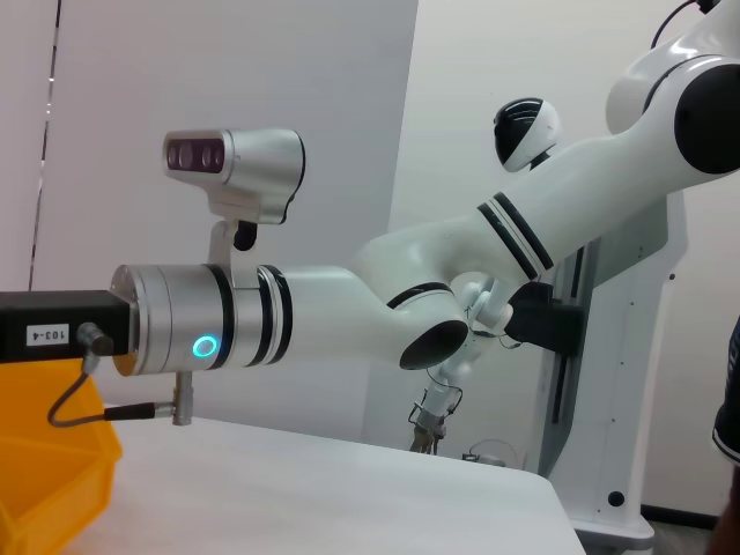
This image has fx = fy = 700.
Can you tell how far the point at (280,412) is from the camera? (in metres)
0.816 m
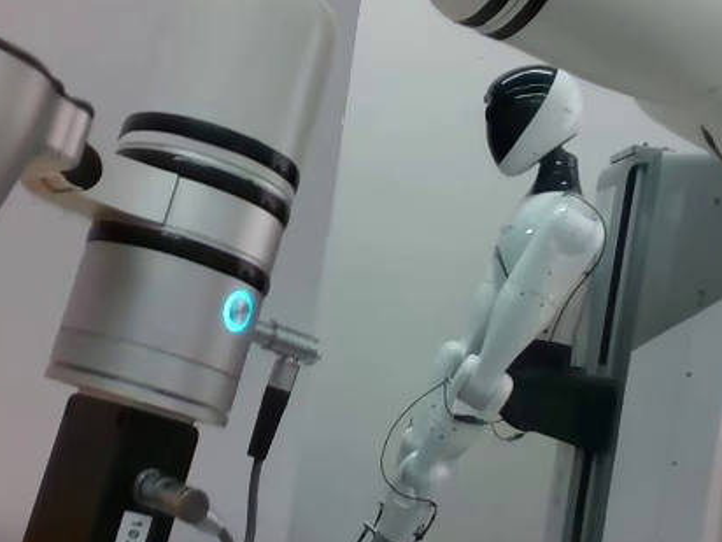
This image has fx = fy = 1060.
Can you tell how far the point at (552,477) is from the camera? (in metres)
2.076 m
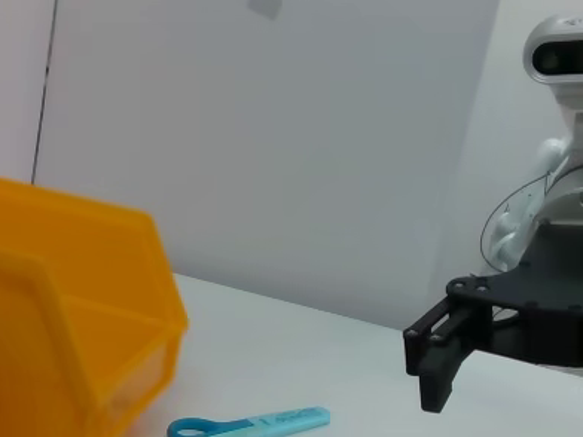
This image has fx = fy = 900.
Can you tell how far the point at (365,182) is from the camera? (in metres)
0.846 m
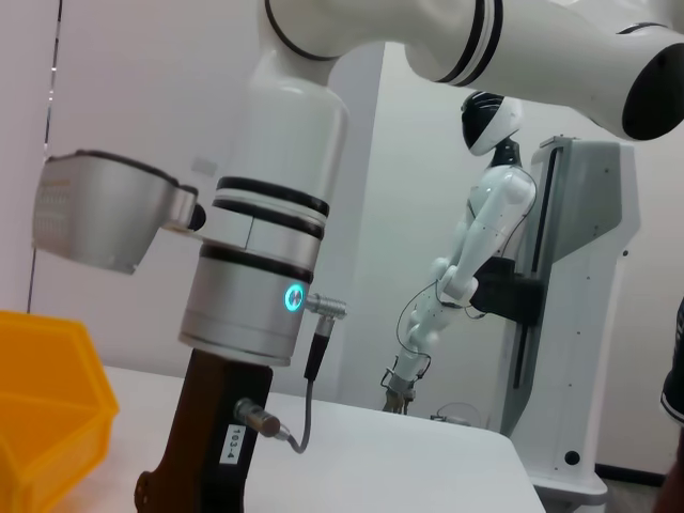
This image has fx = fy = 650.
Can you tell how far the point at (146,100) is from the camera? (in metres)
0.797 m
